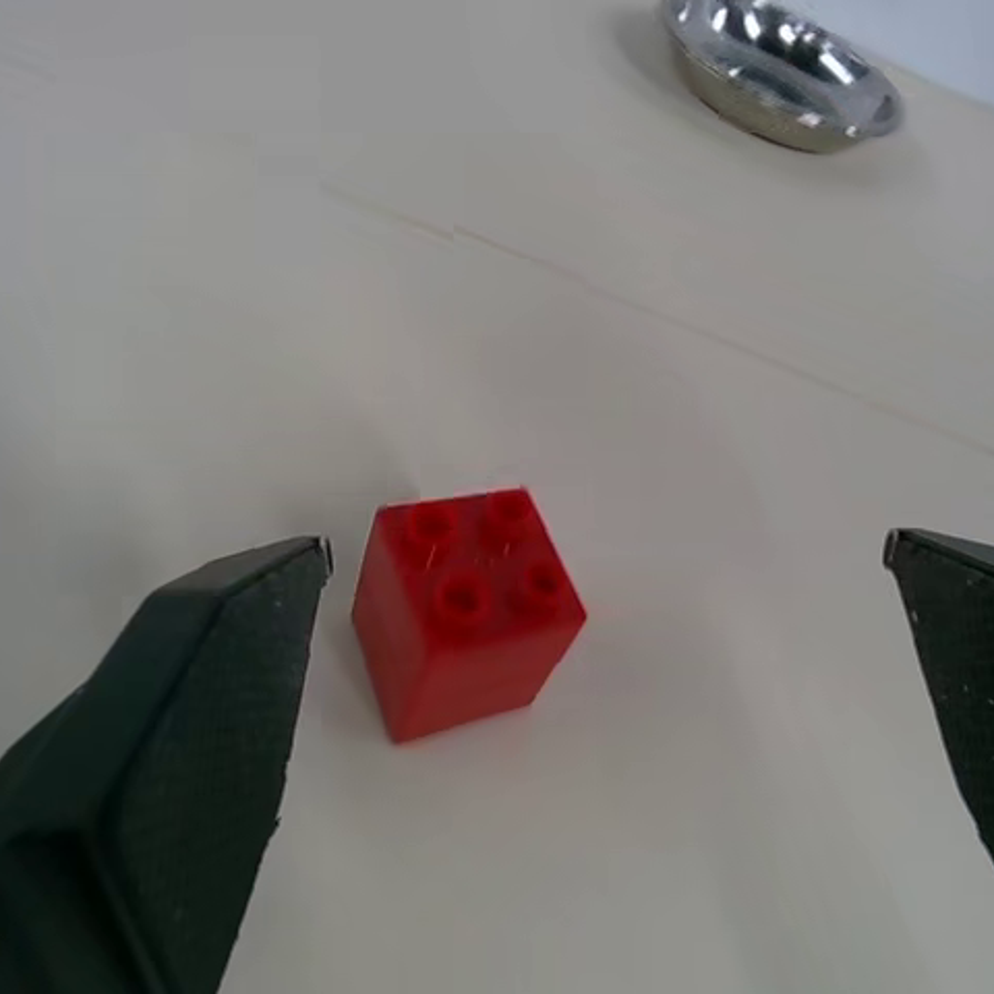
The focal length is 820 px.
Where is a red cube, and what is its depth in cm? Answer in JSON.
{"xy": [469, 611], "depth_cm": 14.7}
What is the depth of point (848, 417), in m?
0.292
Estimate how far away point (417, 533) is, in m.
0.153
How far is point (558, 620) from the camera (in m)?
0.151
